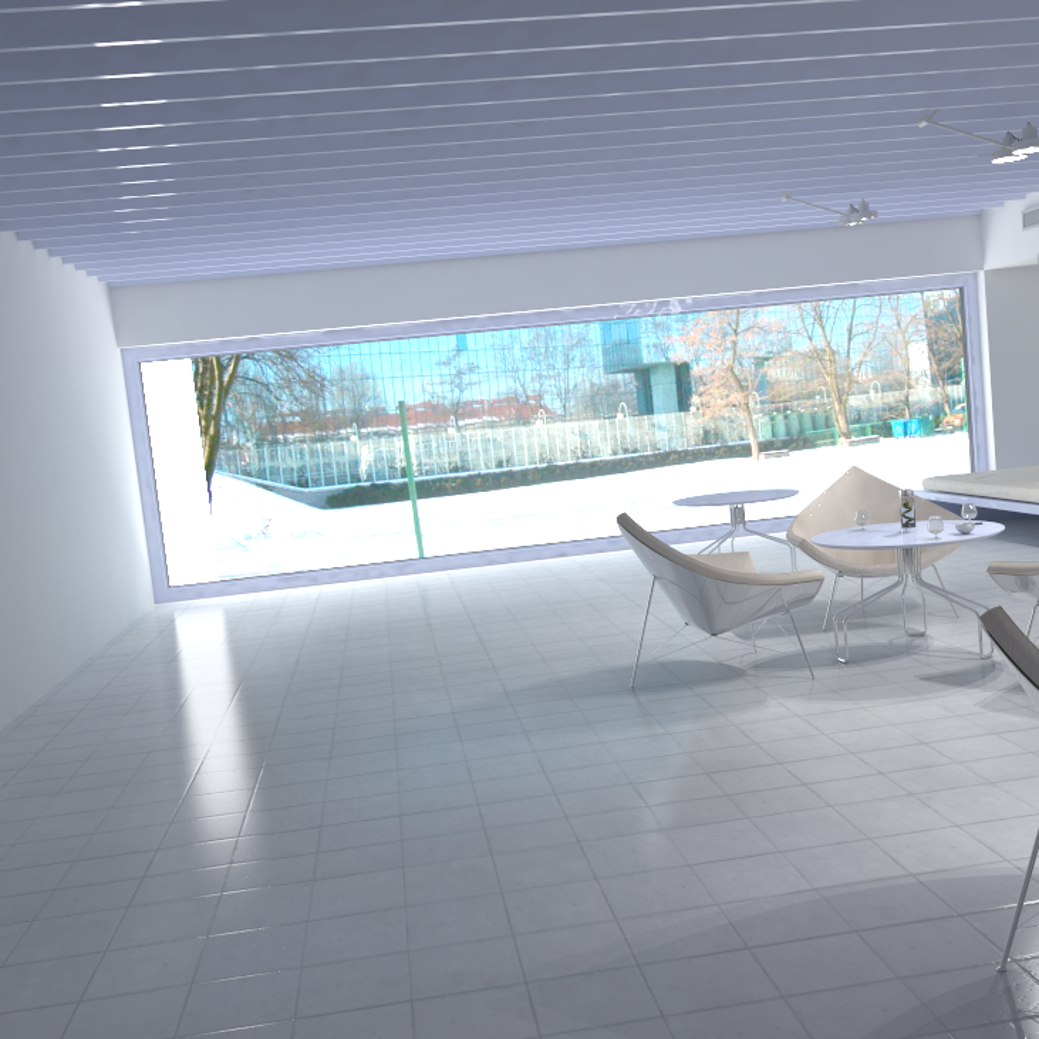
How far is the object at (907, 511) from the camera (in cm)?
556.3
